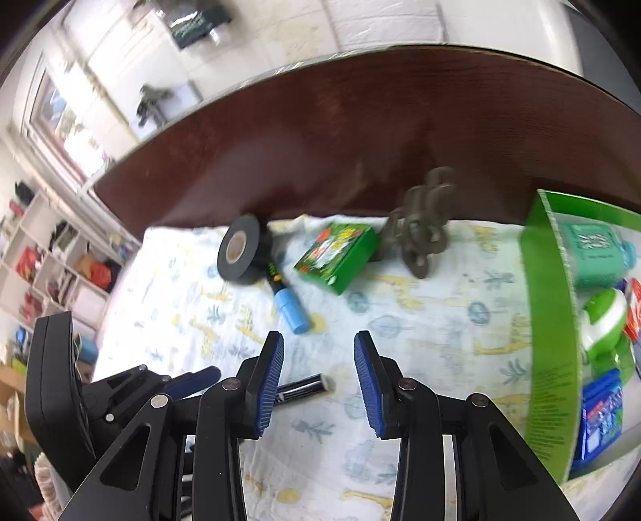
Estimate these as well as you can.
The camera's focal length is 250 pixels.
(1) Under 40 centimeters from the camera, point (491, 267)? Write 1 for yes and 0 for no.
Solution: 1
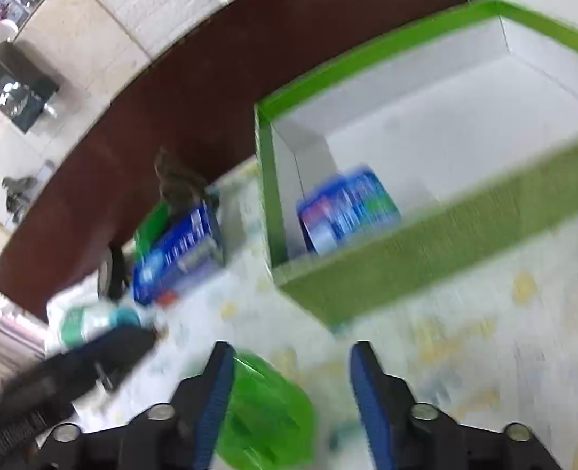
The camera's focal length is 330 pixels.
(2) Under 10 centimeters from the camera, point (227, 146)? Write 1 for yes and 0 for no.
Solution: 0
